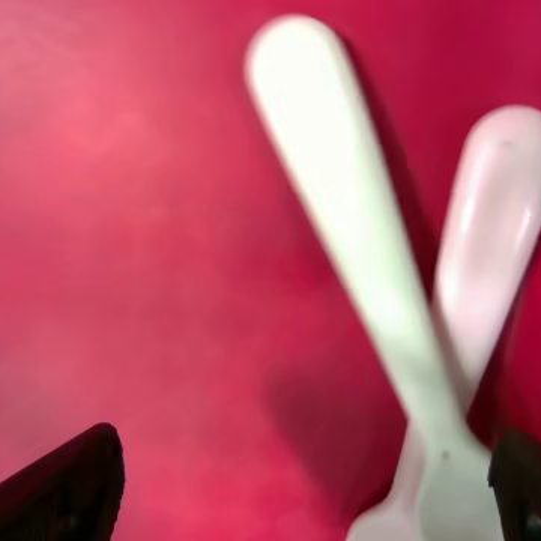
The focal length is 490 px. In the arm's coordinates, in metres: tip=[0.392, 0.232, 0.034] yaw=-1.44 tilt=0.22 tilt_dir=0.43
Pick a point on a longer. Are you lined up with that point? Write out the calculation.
Longer: pixel (347, 226)
Spot straight below the gripper: (316, 362)
Gap right in the image ≈ 0.007 m
Gap up in the image ≈ 0.040 m
Image right, in the arm's axes = (cos(yaw), sin(yaw)) = (cos(-1.44), sin(-1.44)) = (0.130, -0.991)
Image up, in the arm's axes = (-sin(yaw), cos(yaw)) = (0.991, 0.130)
Move = gap right * image right + gap up * image up = 0.007 * (0.130, -0.991) + 0.040 * (0.991, 0.130) = (0.041, -0.002) m
New position = tip + move = (0.392, 0.232) + (0.041, -0.002) = (0.433, 0.230) m
Distance to move = sqrt(0.041^2 + (-0.002)^2) = 0.041 m
Lined up (within 0.02 m)? 0.041 >= 0.02, so no
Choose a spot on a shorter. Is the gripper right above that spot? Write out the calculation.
Shorter: pixel (501, 211)
Spot straight below the gripper: (316, 362)
Gap right in the image ≈ 0.043 m
Gap up in the image ≈ 0.044 m
Image right, in the arm's axes = (cos(yaw), sin(yaw)) = (cos(-1.44), sin(-1.44)) = (0.130, -0.991)
Image up, in the arm's axes = (-sin(yaw), cos(yaw)) = (0.991, 0.130)
Move = gap right * image right + gap up * image up = 0.043 * (0.130, -0.991) + 0.044 * (0.991, 0.130) = (0.049, -0.037) m
New position = tip + move = (0.392, 0.232) + (0.049, -0.037) = (0.441, 0.195) m
Distance to move = sqrt(0.049^2 + (-0.037)^2) = 0.061 m
Lined up (within 0.02 m)? 0.061 >= 0.02, so no
